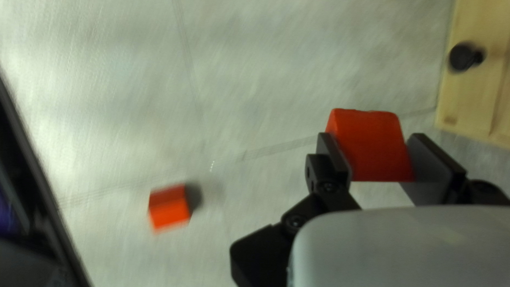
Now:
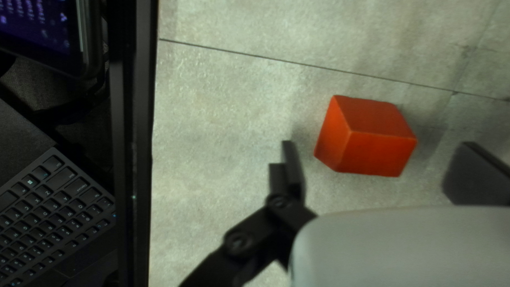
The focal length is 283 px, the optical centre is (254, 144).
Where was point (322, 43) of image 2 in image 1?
[129, 175]
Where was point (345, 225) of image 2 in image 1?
on the gripper
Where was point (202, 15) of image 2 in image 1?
[71, 188]
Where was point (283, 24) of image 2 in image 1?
[107, 176]
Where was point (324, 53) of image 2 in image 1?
[133, 178]
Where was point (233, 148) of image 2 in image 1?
[117, 234]
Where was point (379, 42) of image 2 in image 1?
[155, 162]
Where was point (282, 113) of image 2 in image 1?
[131, 209]
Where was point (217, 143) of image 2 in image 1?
[108, 235]
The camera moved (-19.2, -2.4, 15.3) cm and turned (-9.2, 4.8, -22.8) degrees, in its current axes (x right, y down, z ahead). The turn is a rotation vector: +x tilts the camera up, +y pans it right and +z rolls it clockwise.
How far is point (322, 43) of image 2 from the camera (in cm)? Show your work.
Match in image 1: (129, 175)
Lens distortion: small
With the camera's turn undone = (129, 175) rotated by (9.2, -4.8, 22.8) degrees = (105, 73)
Disparity in x = 105 - 322 = -217 px
Pixels from centre = 105 - 254 = -149 px
Depth = (focal length * move right - pixels from centre * move ahead) / disparity = (283 * (-19.2) - (-149) * 15.3) / (-217) = (-5433.6 - (-2279.7)) / (-217) = -3153.9 / (-217) = 14.5 cm
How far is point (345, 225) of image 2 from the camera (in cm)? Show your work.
Match in image 1: it moves with the camera, so can't triangulate
Depth by eye ≈ 7.7 cm
